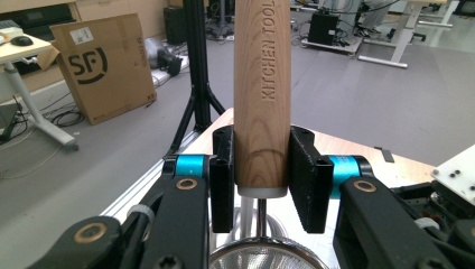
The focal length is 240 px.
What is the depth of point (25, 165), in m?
1.370
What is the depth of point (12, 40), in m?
1.215
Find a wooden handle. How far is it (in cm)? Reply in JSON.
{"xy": [262, 15], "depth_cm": 8.8}
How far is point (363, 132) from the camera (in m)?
1.726
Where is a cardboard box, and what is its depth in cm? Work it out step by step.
Position in the image: (103, 62)
Endpoints: (93, 20), (115, 116)
Apparent size = √((115 − 93)² + (116 − 20)²) = 98 px
True size ≈ 64.4 cm
Distance from the camera = focal length × true size / apparent size = 240 × 64.4 / 98 = 157.7 cm
